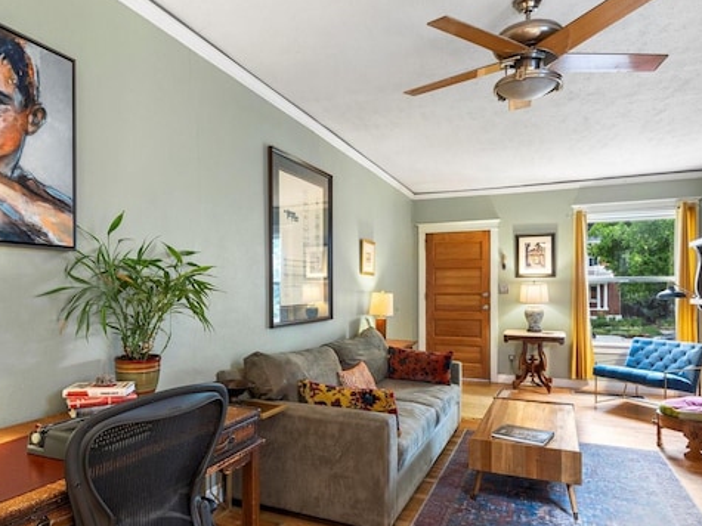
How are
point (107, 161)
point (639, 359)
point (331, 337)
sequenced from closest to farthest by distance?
point (107, 161) < point (331, 337) < point (639, 359)

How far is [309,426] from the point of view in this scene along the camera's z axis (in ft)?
8.24

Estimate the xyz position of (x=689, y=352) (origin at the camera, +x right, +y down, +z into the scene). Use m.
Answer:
(3.41, 0.92, 4.92)

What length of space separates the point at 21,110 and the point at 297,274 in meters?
2.18

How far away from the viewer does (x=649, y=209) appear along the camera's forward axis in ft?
19.5

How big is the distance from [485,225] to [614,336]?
218cm

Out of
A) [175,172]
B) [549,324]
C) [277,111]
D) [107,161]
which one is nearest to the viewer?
[107,161]

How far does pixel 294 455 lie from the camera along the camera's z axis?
8.34ft

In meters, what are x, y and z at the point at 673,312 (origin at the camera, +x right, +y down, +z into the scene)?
(3.92, 0.62, 5.96)

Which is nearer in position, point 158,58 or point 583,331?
point 158,58

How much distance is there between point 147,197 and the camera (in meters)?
2.30

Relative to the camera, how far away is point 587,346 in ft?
19.8

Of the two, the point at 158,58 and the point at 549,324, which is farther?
the point at 549,324

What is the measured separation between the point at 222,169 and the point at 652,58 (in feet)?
7.31

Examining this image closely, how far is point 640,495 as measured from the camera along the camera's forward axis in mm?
2955

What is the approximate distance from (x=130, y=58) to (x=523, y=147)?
3.68m

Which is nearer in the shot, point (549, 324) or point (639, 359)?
point (639, 359)

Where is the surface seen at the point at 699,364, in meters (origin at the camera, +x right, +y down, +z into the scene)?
(3.43, 1.01, 4.80)

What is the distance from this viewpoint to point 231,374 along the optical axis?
8.99ft

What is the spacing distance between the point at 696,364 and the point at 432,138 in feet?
11.3

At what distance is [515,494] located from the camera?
2.94 metres

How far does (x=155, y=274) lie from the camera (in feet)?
7.47

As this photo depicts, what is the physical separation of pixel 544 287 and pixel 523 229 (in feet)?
2.77
